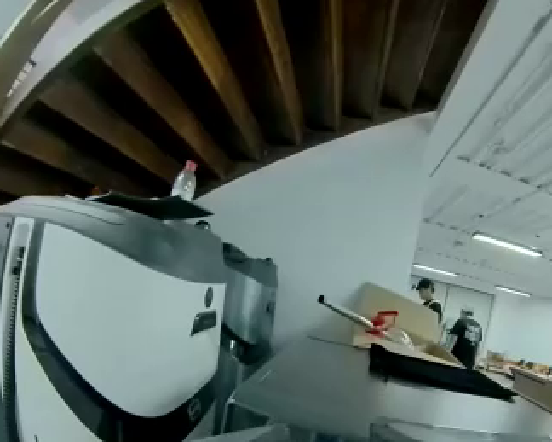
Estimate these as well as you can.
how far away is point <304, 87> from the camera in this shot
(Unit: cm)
146.8
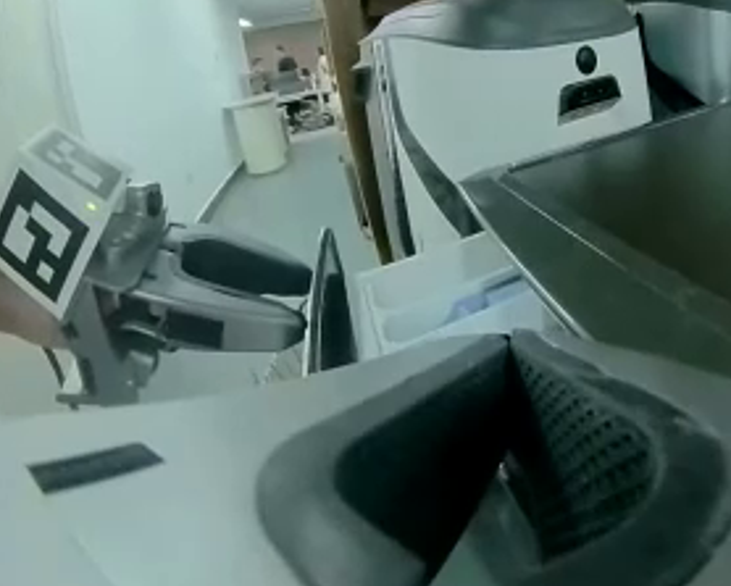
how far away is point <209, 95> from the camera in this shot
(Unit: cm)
360.4
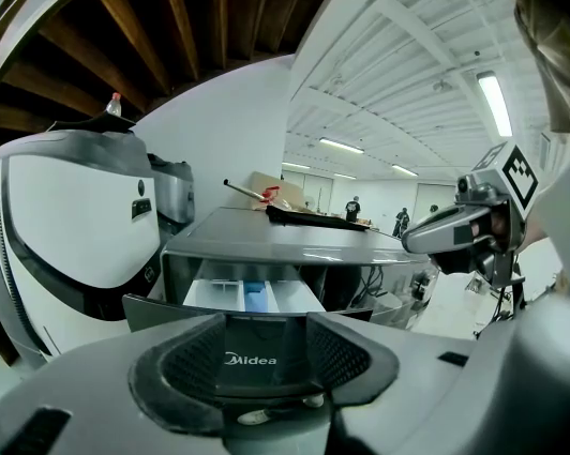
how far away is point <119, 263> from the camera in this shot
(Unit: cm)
28.3
